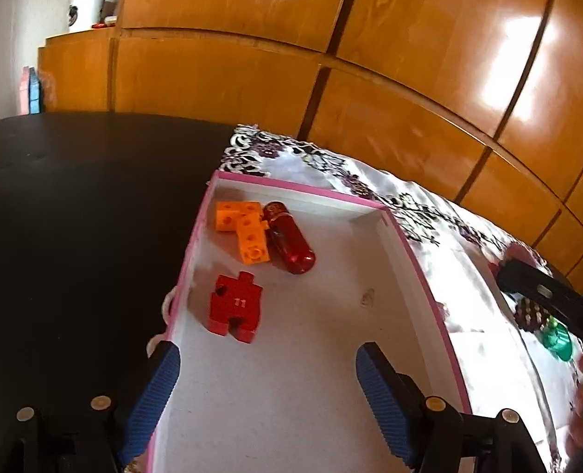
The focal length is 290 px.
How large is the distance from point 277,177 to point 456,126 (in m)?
0.403

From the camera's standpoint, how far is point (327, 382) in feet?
0.532

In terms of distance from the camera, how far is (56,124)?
35.6cm

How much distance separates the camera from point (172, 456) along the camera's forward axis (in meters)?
0.102

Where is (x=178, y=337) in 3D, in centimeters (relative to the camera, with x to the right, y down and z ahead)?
(-6.8, 6.1, 15.5)

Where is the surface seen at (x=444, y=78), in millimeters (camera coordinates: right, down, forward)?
(285, -299, 413)

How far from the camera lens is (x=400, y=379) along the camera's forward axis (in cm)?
8.3

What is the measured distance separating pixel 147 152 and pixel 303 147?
9.38 inches

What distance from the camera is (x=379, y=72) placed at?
422 millimetres

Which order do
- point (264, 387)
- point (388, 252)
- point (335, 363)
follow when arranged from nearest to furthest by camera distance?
1. point (264, 387)
2. point (335, 363)
3. point (388, 252)

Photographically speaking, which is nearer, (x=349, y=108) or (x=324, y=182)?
(x=324, y=182)

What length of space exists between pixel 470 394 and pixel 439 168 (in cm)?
47.6

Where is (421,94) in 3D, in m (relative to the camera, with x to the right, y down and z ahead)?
(0.241, -0.267, 0.440)

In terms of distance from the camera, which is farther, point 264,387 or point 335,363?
point 335,363

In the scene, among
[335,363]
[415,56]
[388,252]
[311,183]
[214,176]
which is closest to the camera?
[335,363]

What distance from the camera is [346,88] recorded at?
447 mm

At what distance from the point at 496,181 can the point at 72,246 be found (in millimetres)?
766

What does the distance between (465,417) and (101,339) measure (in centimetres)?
19.2

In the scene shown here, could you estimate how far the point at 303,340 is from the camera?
0.181 m

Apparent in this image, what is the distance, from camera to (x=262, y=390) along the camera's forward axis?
0.482 feet

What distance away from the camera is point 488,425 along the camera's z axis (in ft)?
0.189

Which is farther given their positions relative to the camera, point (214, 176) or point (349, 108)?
point (349, 108)

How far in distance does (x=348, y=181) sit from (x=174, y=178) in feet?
0.761
